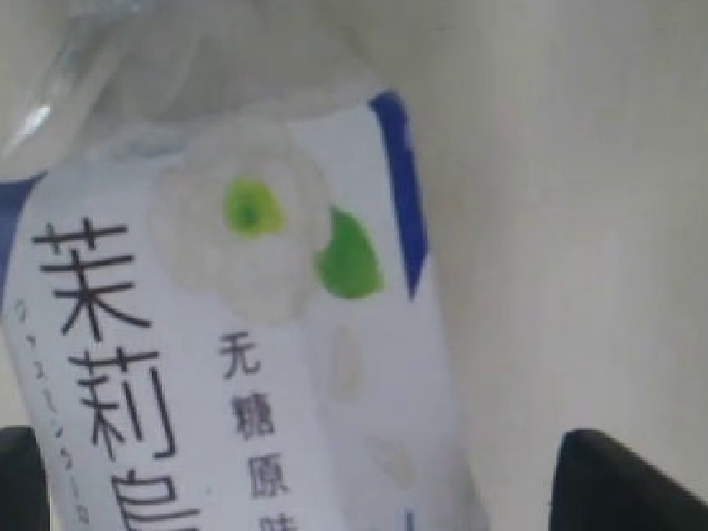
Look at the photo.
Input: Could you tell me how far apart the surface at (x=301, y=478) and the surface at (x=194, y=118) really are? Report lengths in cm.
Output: Approx. 4.4 centimetres
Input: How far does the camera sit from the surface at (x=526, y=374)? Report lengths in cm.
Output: Approx. 16.3 centimetres
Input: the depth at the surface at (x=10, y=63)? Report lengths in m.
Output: Approx. 0.139 metres
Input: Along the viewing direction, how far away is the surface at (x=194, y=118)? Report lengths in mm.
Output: Approx. 90 millimetres
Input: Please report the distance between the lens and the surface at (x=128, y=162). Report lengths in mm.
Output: Approx. 88 millimetres
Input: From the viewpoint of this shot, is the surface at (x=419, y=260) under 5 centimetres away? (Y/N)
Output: N
